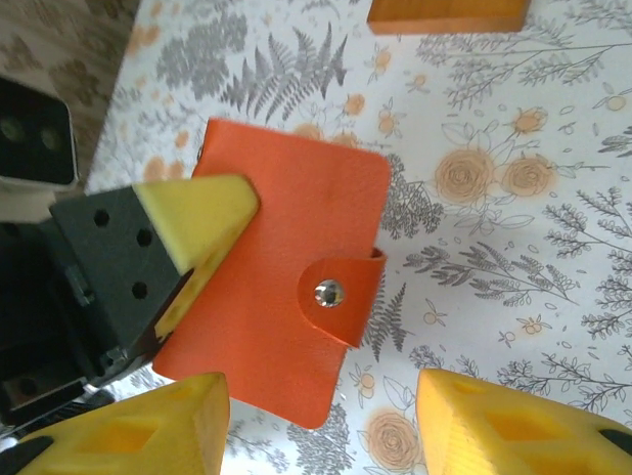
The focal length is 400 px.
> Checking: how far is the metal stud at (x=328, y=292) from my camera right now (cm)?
Roughly 13.7cm.
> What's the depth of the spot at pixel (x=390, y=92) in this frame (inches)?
It's roughly 12.9in from the lens.
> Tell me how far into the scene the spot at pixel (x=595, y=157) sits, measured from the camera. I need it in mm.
Approximately 244mm.
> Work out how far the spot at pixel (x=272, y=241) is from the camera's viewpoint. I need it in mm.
It's about 146mm away.
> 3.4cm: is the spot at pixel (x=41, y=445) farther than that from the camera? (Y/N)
Y
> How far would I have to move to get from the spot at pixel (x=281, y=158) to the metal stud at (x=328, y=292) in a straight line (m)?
Straight line: 0.051m.
